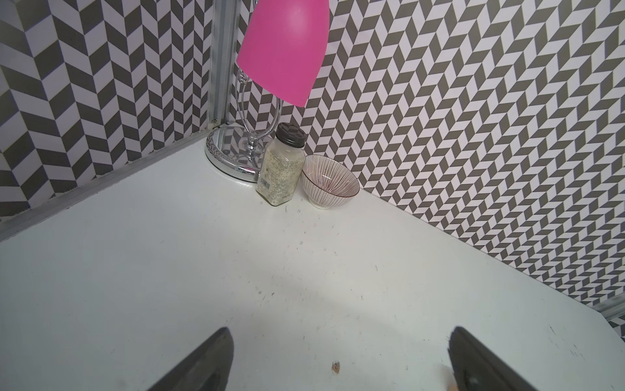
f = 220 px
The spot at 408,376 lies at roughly 26 cm from the camera.
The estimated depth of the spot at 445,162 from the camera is 51 cm.
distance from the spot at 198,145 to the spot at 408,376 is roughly 46 cm
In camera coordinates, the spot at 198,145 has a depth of 39 cm.
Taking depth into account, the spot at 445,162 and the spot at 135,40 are 57 cm apart.
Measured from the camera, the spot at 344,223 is 42 cm away.
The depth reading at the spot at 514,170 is 50 cm.
